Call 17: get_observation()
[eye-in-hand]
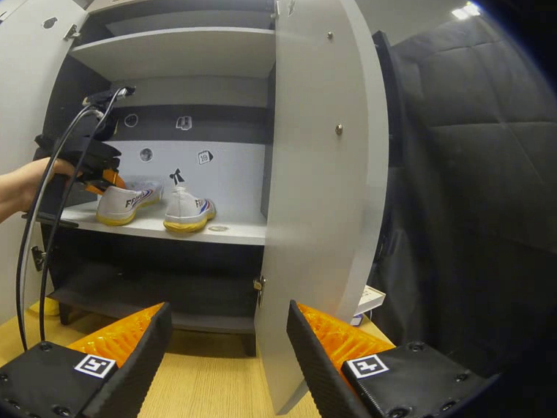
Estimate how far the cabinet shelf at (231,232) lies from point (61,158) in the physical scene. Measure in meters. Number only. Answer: 0.308
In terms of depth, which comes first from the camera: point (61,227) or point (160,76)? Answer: point (61,227)
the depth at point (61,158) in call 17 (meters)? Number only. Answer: 0.218
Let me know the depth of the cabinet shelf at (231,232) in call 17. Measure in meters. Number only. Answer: 0.386
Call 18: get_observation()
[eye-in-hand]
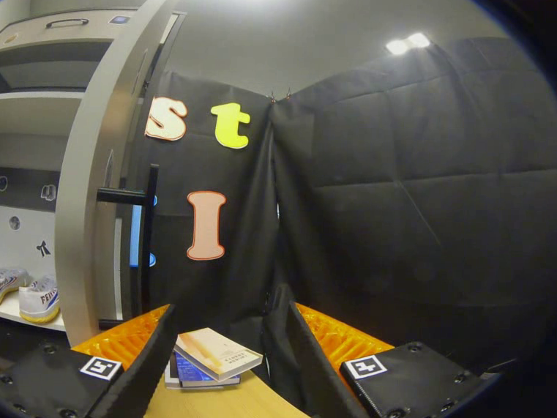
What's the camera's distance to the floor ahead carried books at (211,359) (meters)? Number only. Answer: 0.532
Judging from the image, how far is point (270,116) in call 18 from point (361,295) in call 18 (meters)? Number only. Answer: 1.032
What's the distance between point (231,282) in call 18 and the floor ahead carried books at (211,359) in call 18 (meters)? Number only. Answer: 0.474
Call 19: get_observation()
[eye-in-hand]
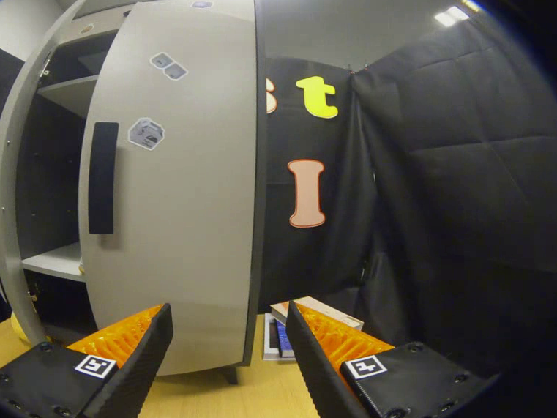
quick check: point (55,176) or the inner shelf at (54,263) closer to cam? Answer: inner shelf at (54,263)
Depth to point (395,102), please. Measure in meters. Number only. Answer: 0.763
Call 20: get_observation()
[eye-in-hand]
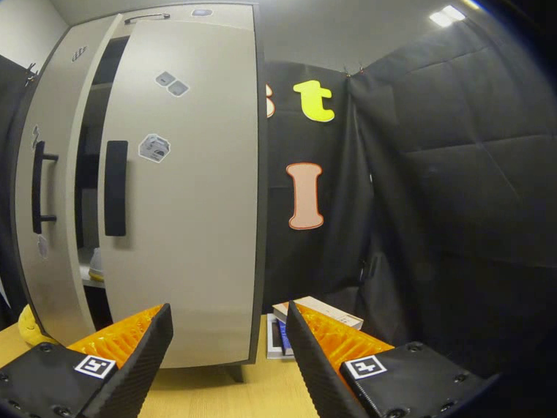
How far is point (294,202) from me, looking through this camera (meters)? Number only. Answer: 1.028
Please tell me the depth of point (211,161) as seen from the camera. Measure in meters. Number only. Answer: 0.285
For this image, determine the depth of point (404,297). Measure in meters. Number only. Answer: 0.805
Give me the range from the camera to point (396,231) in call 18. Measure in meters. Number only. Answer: 0.553
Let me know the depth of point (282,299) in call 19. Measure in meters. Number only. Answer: 1.006
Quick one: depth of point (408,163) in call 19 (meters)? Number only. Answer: 0.751
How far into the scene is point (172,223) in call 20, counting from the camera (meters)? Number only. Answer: 0.261
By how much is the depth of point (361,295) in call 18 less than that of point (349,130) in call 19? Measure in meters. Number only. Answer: 0.432
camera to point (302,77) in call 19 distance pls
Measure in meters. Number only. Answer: 1.016
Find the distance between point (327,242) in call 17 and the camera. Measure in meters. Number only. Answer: 0.164
